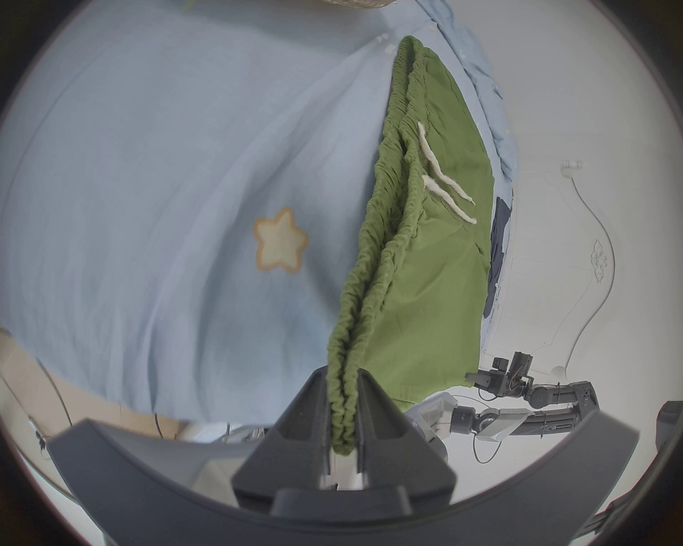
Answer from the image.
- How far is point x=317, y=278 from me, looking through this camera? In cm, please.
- 12.3 cm
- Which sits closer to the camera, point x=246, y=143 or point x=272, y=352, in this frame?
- point x=246, y=143
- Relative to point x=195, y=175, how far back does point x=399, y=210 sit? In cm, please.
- 5.2 cm
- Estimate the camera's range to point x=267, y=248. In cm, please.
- 9.9 cm
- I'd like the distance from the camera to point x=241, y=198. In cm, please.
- 8.5 cm
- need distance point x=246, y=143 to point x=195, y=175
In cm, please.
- 3.2 cm
